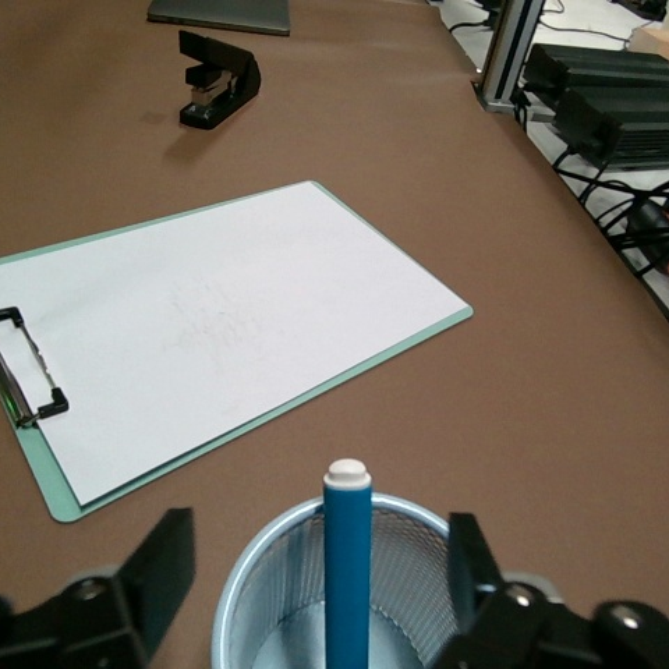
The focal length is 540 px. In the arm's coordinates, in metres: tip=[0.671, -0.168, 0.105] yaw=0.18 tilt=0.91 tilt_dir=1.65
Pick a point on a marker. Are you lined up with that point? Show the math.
Marker: pixel (347, 572)
Where the gripper would land if lowered straight down: (323, 542)
Offset right in the picture: about 0.009 m
Offset up in the picture: about -0.007 m
Picture right, in the arm's axes = (cos(yaw), sin(yaw)) = (cos(0.18), sin(0.18)) = (0.984, 0.179)
Picture up, in the arm's axes = (-sin(yaw), cos(yaw)) = (-0.179, 0.984)
Move = offset right * picture right + offset up * picture up = 0.009 * (0.984, 0.179) + (-0.007) * (-0.179, 0.984) = (0.010, -0.005) m
Goal = tip + move = (0.671, -0.168) + (0.010, -0.005) = (0.681, -0.173) m
Length of the move = sqrt(0.010^2 + (-0.005)^2) = 0.011 m
Lined up (within 0.02 m)? 0.011 < 0.02, so yes
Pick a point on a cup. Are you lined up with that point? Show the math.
Cup: pixel (258, 577)
Where the gripper would land if lowered straight down: (323, 542)
Offset right in the picture: about -0.020 m
Offset up in the picture: about -0.003 m
Picture right, in the arm's axes = (cos(yaw), sin(yaw)) = (cos(0.18), sin(0.18)) = (0.984, 0.179)
Picture up, in the arm's axes = (-sin(yaw), cos(yaw)) = (-0.179, 0.984)
Move = offset right * picture right + offset up * picture up = -0.020 * (0.984, 0.179) + (-0.003) * (-0.179, 0.984) = (-0.019, -0.007) m
Goal = tip + move = (0.671, -0.168) + (-0.019, -0.007) = (0.652, -0.175) m
Length of the move = sqrt((-0.019)^2 + (-0.007)^2) = 0.02025 m
Lined up (within 0.02 m)? 0.02025 >= 0.02, so no
